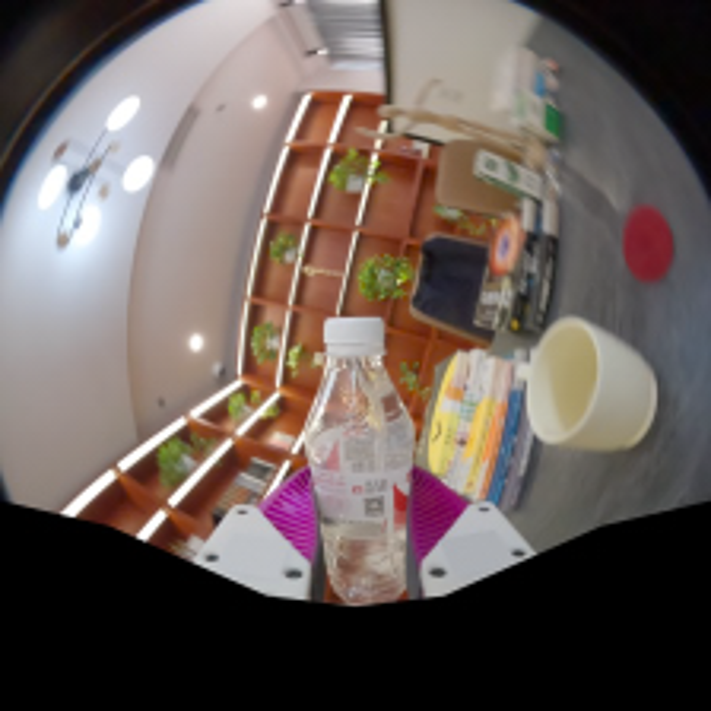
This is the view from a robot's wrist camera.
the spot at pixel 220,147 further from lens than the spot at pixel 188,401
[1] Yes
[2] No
[2]
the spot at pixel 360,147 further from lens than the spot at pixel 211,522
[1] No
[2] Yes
[2]
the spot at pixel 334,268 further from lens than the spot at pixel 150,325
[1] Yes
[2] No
[1]
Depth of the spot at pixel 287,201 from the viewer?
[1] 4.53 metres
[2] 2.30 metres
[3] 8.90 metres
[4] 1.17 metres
[2]
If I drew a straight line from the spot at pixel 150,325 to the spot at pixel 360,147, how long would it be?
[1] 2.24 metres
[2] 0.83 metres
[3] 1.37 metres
[1]
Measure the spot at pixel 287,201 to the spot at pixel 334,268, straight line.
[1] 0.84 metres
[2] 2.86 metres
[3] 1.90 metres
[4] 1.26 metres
[1]
